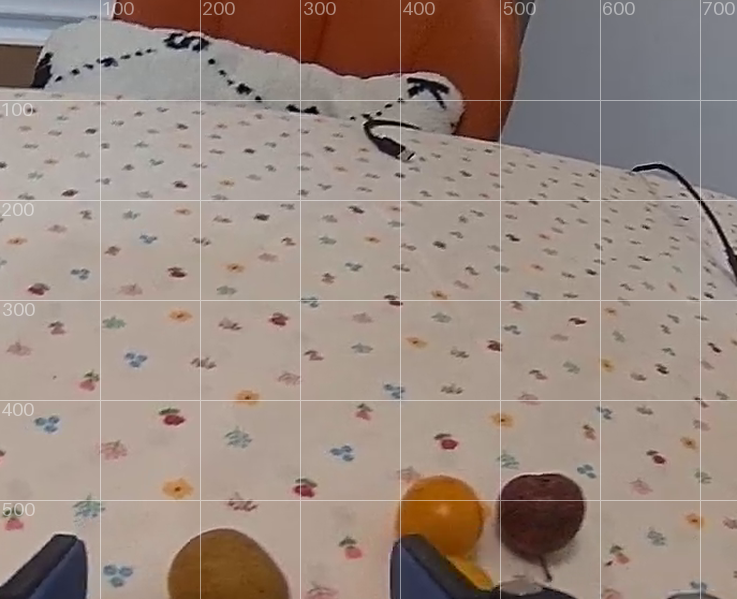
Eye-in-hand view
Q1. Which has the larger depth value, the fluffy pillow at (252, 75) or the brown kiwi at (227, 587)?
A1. the fluffy pillow

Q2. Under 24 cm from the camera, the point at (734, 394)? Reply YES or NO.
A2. NO

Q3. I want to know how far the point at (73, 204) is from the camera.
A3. about 33.1 cm

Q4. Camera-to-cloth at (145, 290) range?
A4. about 28.8 cm

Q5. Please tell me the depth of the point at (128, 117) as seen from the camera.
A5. about 44.1 cm

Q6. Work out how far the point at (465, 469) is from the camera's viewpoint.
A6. about 24.7 cm

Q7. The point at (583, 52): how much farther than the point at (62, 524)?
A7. about 144.8 cm

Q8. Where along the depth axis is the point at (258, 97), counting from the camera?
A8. about 84.0 cm

